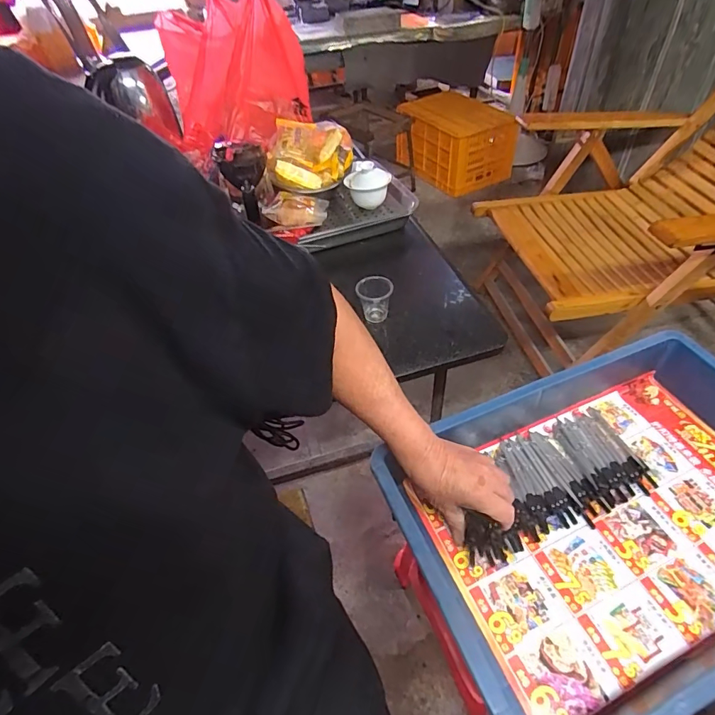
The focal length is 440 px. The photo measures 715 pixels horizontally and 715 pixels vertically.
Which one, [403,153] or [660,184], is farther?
[403,153]

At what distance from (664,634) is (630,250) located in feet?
3.019

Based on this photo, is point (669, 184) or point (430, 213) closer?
point (669, 184)

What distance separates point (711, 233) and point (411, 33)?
1.452m

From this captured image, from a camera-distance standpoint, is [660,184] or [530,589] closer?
[530,589]

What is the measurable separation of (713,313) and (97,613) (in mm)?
1525

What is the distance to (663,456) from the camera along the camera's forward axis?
1.625 feet

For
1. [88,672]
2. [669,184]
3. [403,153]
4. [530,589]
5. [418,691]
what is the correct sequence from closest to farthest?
[88,672] → [530,589] → [418,691] → [669,184] → [403,153]

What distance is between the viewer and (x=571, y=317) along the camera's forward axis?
90.8 centimetres

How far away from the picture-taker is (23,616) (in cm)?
14.6

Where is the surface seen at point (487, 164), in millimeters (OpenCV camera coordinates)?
(548, -808, 1825)

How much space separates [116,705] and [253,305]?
0.174 meters

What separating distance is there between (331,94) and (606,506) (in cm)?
268.7

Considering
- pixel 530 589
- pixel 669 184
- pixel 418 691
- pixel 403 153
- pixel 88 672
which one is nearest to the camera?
pixel 88 672

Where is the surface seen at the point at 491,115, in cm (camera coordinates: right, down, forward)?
(54.1, -97.1, 174.5)

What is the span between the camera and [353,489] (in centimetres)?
100.3

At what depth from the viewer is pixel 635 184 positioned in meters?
1.158

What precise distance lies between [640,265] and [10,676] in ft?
3.943

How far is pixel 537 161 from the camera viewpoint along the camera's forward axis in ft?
6.332

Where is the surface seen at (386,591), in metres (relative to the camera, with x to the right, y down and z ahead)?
(0.059, 0.459, 0.856)

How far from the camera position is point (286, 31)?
0.794 m

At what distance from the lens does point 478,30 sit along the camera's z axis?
1748 mm

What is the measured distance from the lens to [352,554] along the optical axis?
0.921 meters
